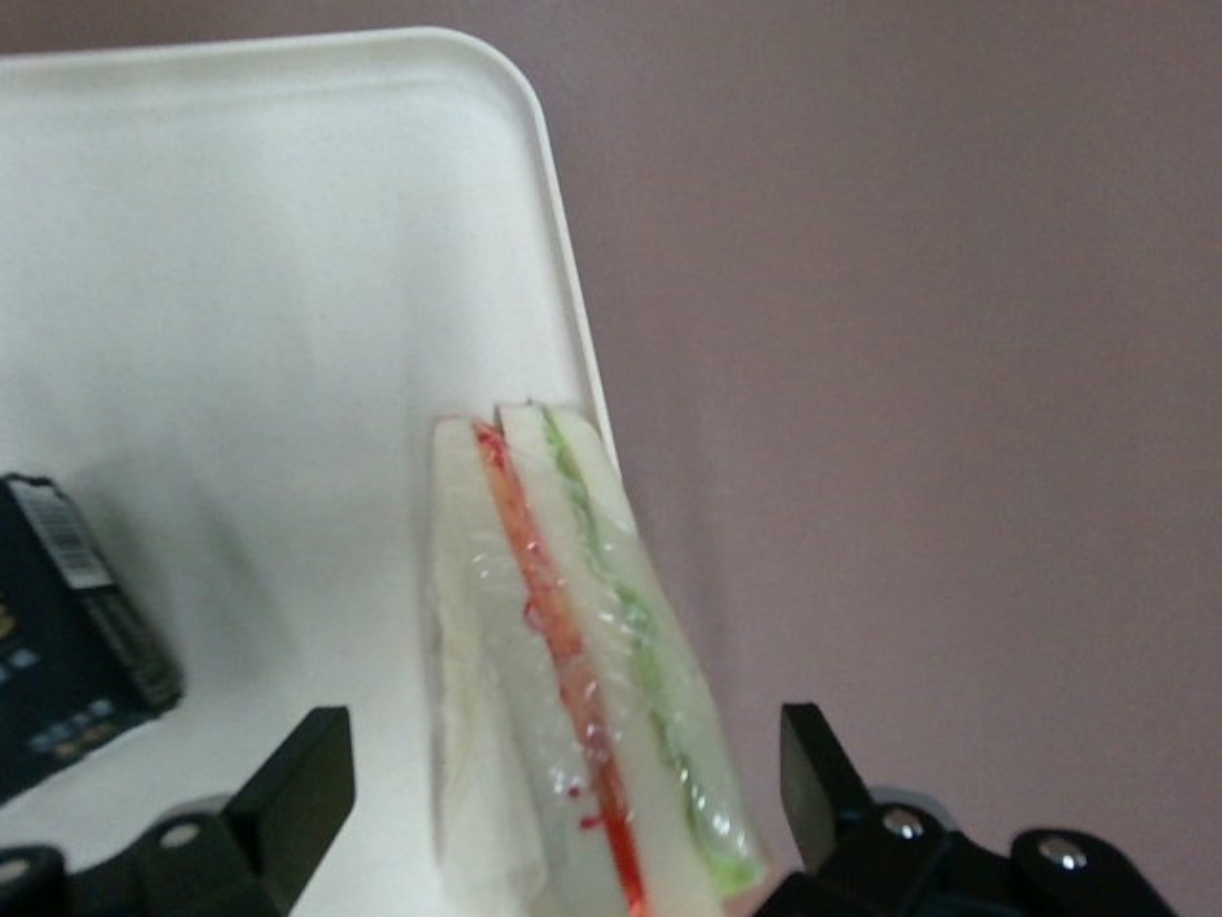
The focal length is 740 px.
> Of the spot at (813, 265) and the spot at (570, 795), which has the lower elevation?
The spot at (813, 265).
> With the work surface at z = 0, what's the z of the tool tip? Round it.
8cm.
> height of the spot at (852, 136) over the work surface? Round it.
0cm.
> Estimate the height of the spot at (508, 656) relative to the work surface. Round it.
6cm.
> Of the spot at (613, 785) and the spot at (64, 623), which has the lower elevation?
The spot at (64, 623).
